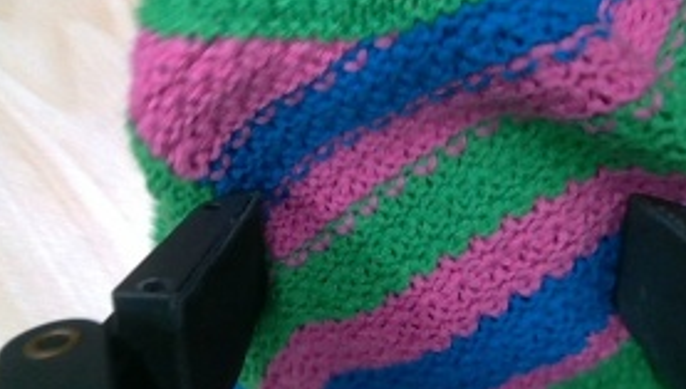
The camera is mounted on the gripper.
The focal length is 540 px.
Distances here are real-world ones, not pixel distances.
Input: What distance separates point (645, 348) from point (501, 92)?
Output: 5 centimetres
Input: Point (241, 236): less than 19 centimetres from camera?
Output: yep
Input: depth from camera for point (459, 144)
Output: 8 centimetres
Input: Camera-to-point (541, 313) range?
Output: 8 centimetres
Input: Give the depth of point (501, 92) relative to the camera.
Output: 7 centimetres
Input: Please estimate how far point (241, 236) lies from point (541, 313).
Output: 5 centimetres
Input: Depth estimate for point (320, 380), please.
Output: 9 centimetres
